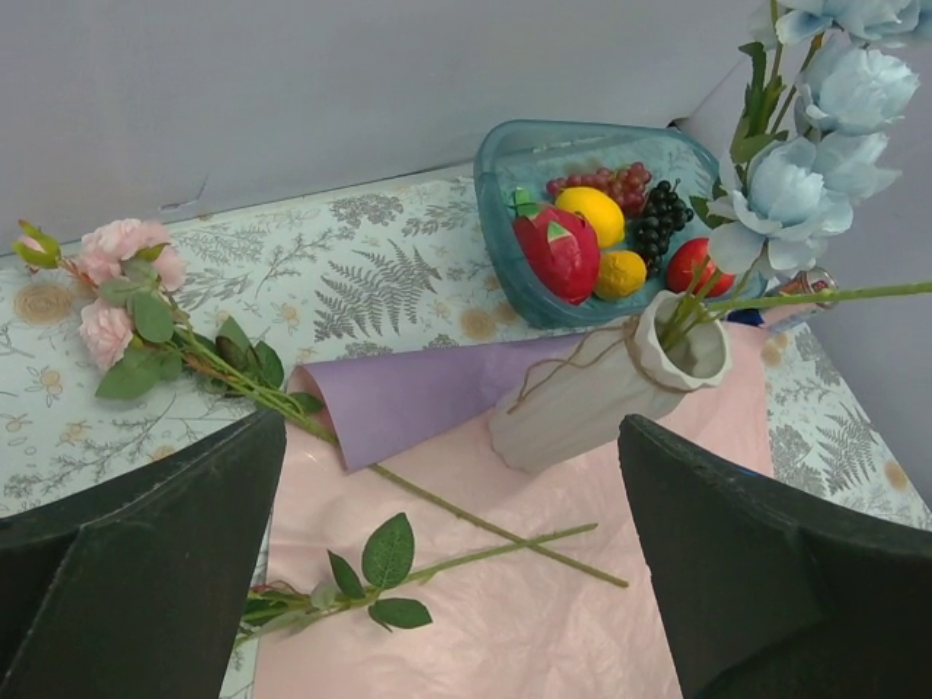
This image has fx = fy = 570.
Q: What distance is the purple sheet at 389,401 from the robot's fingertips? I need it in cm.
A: 36.4 centimetres.
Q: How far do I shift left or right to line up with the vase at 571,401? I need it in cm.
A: Right by 9.0 centimetres.
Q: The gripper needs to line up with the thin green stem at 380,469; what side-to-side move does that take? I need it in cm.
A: Left by 6.4 centimetres.
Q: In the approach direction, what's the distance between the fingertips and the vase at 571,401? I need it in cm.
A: 17.2 centimetres.
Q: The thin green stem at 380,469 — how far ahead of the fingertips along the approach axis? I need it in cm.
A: 16.1 centimetres.
